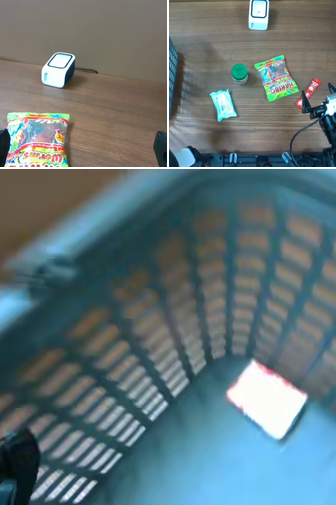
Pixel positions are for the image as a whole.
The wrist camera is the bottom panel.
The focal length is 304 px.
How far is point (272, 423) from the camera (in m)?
0.324
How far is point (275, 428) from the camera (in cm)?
32.2
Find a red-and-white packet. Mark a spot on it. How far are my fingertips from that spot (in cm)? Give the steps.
Where the fingertips would meet: pixel (194, 444), depth: about 9.5 cm
Red-and-white packet: pixel (267, 398), depth: about 33.6 cm
Forward = object depth - fingertip depth = 33.6 - 9.5 = 24.1 cm
Right of the fingertips: about 7.8 cm
Down from the fingertips: about 3.4 cm
Total distance = sqrt(forward^2 + right^2 + down^2) = sqrt(24.1^2 + 7.8^2 + 3.4^2) = 25.6 cm
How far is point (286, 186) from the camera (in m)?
0.195
